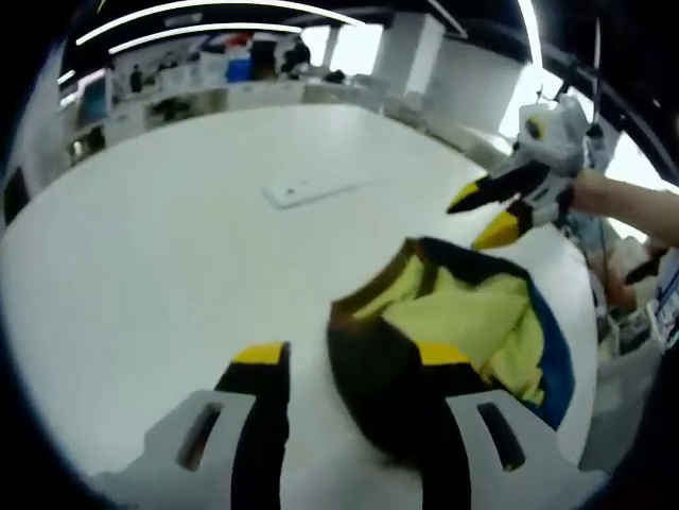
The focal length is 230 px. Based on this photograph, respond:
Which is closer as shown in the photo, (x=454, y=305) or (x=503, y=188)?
(x=454, y=305)

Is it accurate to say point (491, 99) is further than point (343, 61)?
No

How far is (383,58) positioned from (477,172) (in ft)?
13.435

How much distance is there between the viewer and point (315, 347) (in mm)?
162

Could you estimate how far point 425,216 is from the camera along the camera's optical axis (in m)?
0.336

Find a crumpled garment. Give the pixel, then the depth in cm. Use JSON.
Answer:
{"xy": [467, 319], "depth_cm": 14.0}

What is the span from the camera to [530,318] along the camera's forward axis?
0.140 metres

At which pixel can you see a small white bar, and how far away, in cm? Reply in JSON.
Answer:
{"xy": [302, 191], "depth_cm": 30.8}

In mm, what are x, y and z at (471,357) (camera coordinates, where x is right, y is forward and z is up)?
(86, 128, -76)

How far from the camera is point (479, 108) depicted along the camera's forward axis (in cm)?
323.1

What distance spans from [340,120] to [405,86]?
3570 mm

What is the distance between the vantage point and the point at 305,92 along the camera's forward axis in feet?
6.325

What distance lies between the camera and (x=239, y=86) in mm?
1398

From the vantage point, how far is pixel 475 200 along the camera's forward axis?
196 mm

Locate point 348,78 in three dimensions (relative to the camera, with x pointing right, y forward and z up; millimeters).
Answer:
(2, 2193, 2092)

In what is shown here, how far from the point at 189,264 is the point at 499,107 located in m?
4.938

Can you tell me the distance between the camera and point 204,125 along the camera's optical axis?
468 mm

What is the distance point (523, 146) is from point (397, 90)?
412.9cm

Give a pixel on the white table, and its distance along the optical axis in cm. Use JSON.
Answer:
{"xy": [160, 266], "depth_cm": 17.0}

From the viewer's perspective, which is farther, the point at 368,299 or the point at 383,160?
the point at 383,160
